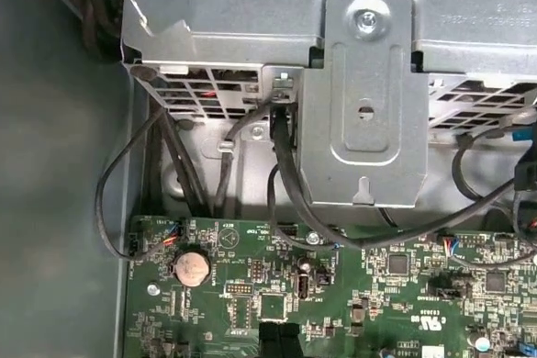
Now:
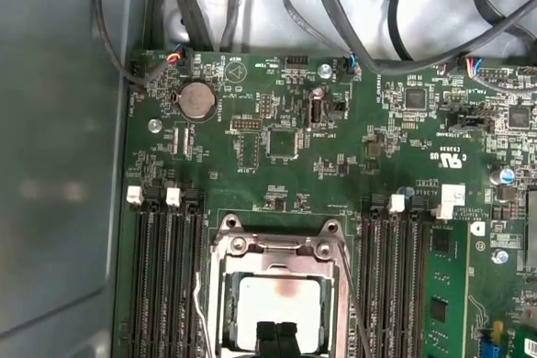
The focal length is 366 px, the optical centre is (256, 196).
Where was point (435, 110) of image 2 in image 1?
[416, 275]
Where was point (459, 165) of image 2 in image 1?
[438, 328]
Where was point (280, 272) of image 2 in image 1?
out of view
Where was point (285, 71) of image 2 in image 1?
[275, 237]
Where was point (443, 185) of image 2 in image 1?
[424, 347]
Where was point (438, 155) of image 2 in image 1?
[418, 318]
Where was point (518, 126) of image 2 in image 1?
[494, 290]
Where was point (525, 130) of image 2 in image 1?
[501, 294]
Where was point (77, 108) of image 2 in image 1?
[81, 316]
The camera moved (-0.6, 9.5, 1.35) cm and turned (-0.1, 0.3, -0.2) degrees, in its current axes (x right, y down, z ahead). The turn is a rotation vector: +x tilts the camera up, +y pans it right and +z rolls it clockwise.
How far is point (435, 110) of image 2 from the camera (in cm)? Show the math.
Match in image 1: (416, 275)
Lens distortion: small
Corrected for the turn = (416, 275) rotated by (0.1, -0.3, 0.2) degrees = (413, 275)
Disparity in y = 275 - 110 = 165 px
Pixels from centre = 275 - 196 = 79 px
Depth = (focal length * move down - pixels from centre * move ahead) / disparity = (366 * 9.5 - 79 * 1.35) / 165 = (3477 - 106.65) / 165 = 3370.35 / 165 = 20.4 cm
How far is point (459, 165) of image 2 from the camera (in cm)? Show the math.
Match in image 1: (438, 328)
Lens distortion: small
Corrected for the turn = (438, 328) rotated by (0.1, -0.3, 0.2) degrees = (435, 328)
Disparity in y = 328 - 165 = 163 px
Pixels from centre = 328 - 196 = 132 px
Depth = (focal length * move down - pixels from centre * move ahead) / disparity = (366 * 9.5 - 132 * 1.35) / 163 = (3477 - 178.2) / 163 = 3298.8 / 163 = 20.2 cm
